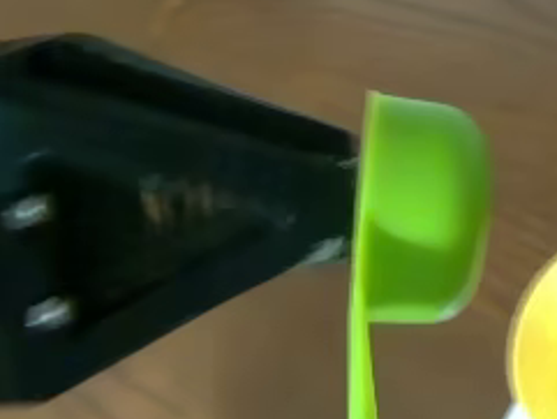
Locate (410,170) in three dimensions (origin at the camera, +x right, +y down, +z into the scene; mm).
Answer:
(24, -7, 136)

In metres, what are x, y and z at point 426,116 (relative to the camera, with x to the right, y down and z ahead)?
(0.029, -0.018, 0.144)

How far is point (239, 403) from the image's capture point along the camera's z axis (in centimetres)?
59.6

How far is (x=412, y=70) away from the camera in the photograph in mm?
627

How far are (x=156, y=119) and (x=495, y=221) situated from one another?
0.396m

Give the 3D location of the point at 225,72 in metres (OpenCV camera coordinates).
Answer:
(-0.055, -0.148, 0.840)

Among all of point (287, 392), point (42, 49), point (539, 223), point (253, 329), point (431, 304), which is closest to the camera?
point (431, 304)

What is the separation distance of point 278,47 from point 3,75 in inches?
25.95

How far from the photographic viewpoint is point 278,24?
807 millimetres

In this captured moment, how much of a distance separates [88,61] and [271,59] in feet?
2.036

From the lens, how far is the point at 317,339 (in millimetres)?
568

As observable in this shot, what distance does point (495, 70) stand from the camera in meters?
0.563

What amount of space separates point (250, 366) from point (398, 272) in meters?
0.487

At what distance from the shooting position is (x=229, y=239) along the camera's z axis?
0.153 meters

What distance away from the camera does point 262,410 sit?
1.882 ft

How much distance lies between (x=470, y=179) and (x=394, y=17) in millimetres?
567

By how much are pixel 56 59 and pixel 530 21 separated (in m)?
0.465

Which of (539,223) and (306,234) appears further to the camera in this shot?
(539,223)

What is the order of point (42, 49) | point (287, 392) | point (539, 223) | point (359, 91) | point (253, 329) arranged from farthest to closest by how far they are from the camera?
1. point (359, 91)
2. point (253, 329)
3. point (287, 392)
4. point (539, 223)
5. point (42, 49)

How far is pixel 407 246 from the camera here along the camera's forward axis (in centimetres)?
13.4

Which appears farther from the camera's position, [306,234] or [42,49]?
[42,49]

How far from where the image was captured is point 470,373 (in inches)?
18.19

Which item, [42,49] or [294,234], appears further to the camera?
[42,49]
